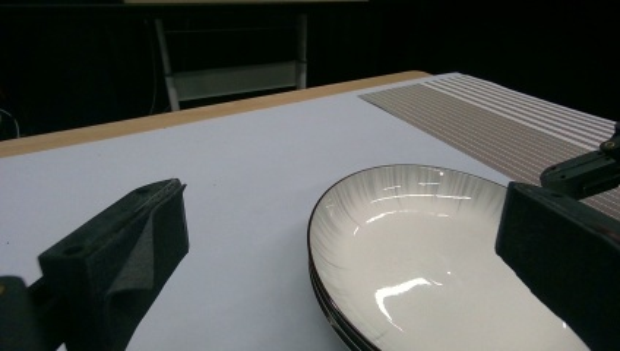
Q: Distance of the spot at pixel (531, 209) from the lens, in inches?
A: 3.1 in
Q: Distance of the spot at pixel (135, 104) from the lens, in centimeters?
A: 151.6 cm
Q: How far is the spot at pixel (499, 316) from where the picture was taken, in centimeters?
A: 19.7 cm
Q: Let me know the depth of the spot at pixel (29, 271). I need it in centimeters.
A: 21.8 cm
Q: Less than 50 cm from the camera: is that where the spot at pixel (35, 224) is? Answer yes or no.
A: Yes
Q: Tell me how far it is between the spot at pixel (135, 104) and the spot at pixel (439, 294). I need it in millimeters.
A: 1656 mm
